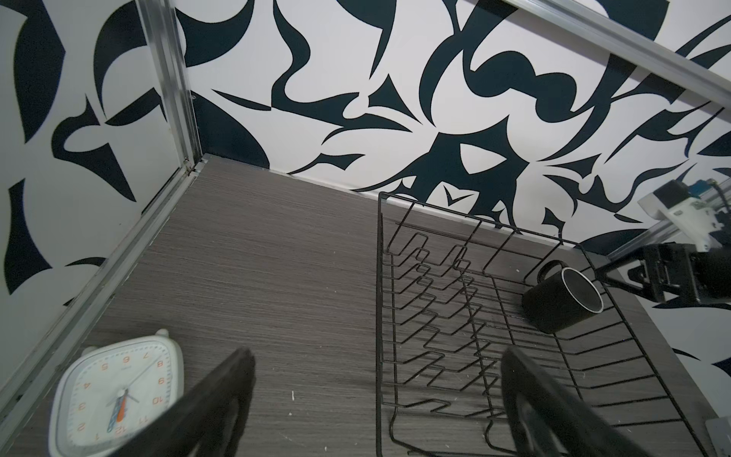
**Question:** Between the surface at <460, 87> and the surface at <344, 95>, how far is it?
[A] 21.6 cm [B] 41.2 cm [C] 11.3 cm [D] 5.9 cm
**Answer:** A

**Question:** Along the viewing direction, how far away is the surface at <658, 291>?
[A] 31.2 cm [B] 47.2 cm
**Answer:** A

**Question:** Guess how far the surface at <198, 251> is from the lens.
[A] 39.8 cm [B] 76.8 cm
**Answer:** A

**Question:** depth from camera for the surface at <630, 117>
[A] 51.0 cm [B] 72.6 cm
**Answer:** A

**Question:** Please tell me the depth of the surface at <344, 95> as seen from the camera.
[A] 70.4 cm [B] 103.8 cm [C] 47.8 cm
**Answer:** C

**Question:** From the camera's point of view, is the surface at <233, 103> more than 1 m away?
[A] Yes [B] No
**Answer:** B

